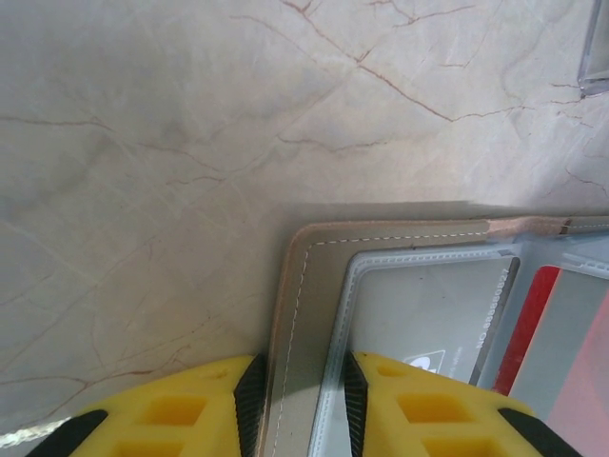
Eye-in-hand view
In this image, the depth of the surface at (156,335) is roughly 75 millimeters.
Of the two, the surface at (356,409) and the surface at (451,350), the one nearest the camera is the surface at (356,409).
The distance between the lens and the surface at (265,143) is 70 millimeters.
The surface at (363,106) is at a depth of 77 millimeters.
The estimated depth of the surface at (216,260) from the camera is 75 millimeters.
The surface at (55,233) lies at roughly 60 millimeters from the camera.
